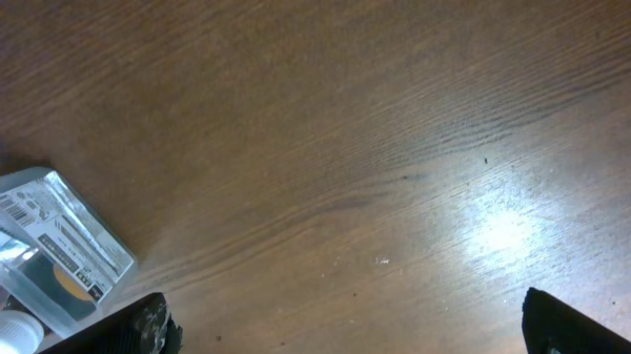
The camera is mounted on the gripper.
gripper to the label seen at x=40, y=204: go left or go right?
Left
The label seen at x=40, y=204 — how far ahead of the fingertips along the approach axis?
5.1 inches
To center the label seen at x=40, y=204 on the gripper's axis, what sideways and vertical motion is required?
7.8 inches to the left, 1.3 inches down
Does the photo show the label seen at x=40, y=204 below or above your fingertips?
Above
